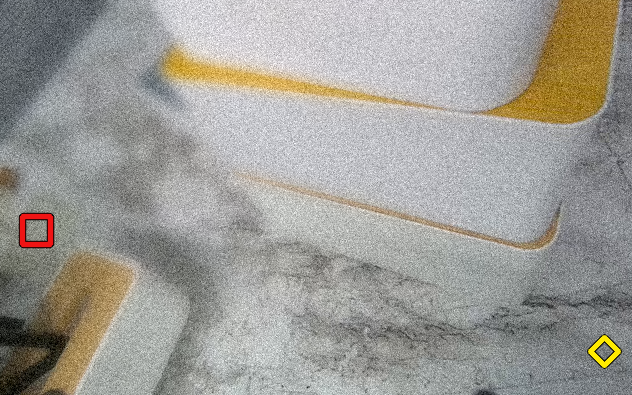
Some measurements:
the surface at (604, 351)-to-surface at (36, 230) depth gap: 18.2 cm.
